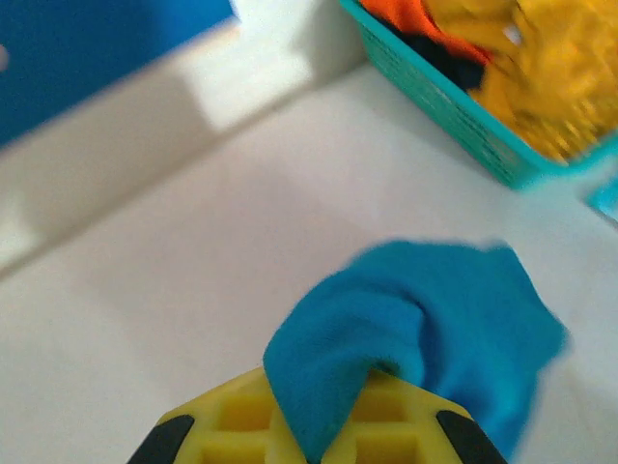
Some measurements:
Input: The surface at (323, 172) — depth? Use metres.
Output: 0.474 metres
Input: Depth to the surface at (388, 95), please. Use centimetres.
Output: 51.1 centimetres
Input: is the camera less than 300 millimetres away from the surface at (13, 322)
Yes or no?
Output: no
